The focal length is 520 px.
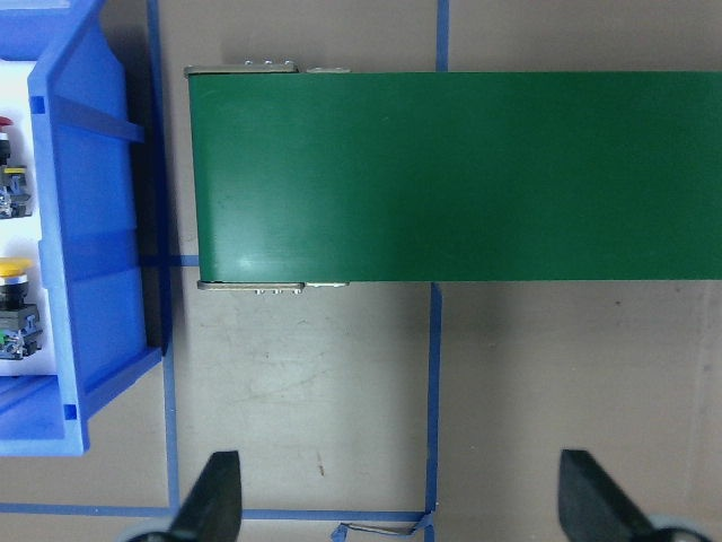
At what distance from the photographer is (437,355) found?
18.64 inches

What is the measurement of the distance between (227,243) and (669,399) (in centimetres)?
41.6

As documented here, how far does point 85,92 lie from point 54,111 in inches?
2.10

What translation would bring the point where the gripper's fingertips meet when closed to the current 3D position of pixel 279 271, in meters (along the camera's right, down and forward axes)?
(-0.078, -0.057, 0.236)

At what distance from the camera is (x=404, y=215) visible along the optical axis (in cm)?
39.1

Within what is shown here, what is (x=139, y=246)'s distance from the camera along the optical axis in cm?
46.1

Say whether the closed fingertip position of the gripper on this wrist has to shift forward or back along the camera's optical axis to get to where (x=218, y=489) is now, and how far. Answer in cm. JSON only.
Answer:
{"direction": "back", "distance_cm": 3.7}

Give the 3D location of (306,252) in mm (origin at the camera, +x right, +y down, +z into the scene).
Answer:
(-45, -13, 395)

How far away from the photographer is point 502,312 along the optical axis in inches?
18.42

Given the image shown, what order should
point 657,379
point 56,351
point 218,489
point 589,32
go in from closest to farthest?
point 218,489, point 56,351, point 589,32, point 657,379

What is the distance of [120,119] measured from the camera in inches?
16.71

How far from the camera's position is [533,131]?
1.256 feet

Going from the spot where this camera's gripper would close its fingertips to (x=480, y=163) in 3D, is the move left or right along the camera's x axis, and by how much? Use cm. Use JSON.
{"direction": "right", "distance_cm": 7.3}

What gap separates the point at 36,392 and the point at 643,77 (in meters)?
0.526

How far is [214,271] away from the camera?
39.6 centimetres

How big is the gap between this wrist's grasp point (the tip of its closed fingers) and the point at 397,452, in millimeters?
345

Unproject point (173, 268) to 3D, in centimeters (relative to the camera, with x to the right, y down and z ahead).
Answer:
(-17.1, -0.2, 46.4)

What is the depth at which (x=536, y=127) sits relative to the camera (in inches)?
15.05

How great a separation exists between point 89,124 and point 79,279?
0.107 meters

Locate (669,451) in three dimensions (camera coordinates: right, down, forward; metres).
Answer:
(0.283, 0.169, 0.485)

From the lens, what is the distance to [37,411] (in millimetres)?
385

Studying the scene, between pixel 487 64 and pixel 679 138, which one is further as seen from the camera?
pixel 487 64

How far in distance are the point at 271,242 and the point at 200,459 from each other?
0.236 m

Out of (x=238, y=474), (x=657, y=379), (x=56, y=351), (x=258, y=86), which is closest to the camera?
(x=238, y=474)

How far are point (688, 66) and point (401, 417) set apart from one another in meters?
0.392

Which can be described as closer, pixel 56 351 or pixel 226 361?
pixel 56 351

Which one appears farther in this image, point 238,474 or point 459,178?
point 459,178
